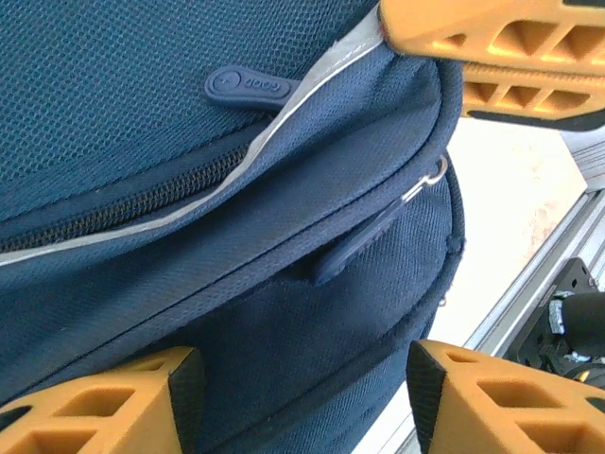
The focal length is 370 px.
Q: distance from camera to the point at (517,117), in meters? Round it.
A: 0.11 meters.
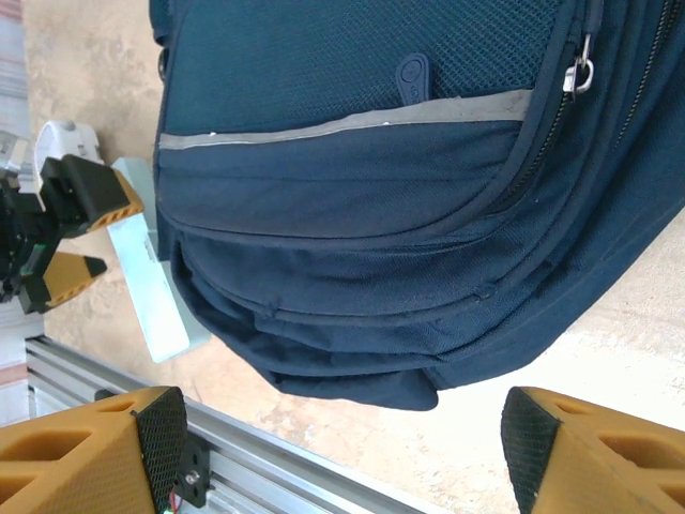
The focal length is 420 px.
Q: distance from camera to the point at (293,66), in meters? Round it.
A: 0.20 meters.
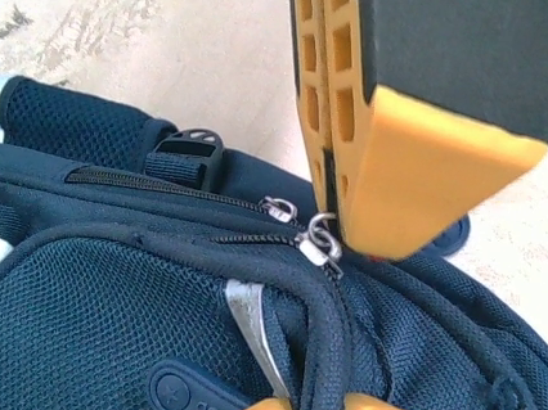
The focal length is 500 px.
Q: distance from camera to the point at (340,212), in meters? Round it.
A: 0.10 meters.
